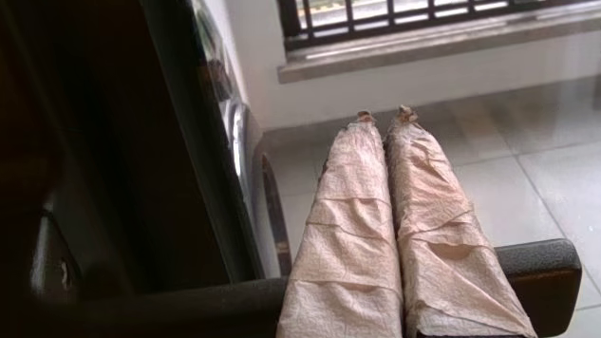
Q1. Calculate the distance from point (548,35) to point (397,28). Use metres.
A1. 0.443

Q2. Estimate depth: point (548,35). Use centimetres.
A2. 179.6

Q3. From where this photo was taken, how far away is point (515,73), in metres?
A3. 1.856

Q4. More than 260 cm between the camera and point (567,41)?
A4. nope

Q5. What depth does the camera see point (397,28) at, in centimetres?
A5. 186.2

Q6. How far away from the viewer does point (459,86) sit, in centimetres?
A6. 185.8

